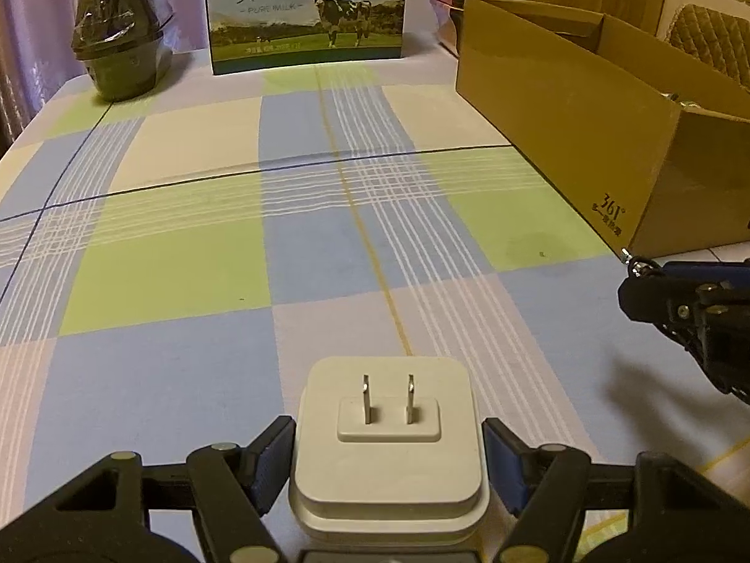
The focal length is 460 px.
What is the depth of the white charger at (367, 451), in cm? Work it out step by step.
Actual span ≈ 5.5 cm
Endpoints: (295, 451), (483, 451)
Apparent span = 483 - 295 = 188 px
Distance = focal length · actual span / apparent span = 460 · 5.5 / 188 = 13.5 cm
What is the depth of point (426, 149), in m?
0.418
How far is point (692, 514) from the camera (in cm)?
6.1
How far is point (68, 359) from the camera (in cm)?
23.3
